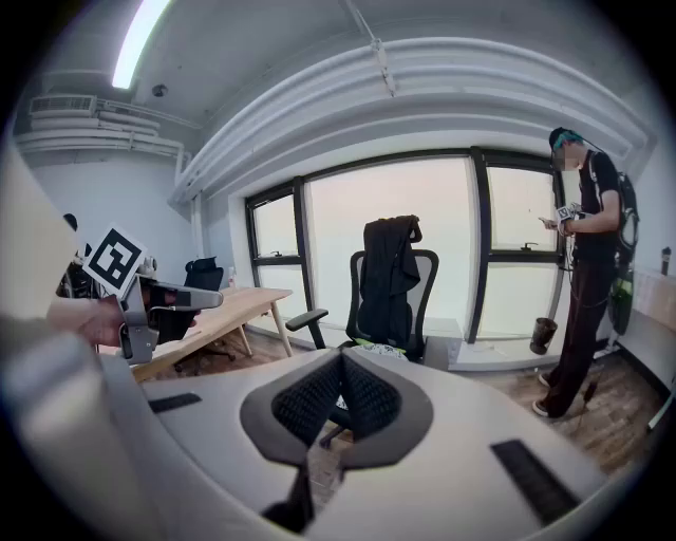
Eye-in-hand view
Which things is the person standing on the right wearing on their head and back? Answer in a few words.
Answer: A cap and a backpack
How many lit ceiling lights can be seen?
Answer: One
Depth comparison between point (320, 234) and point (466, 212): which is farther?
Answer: Point (320, 234)
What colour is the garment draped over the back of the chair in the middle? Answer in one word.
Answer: Black
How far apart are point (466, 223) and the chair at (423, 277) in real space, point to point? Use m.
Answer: Roughly 0.80 m
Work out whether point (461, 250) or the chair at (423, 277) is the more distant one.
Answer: Point (461, 250)
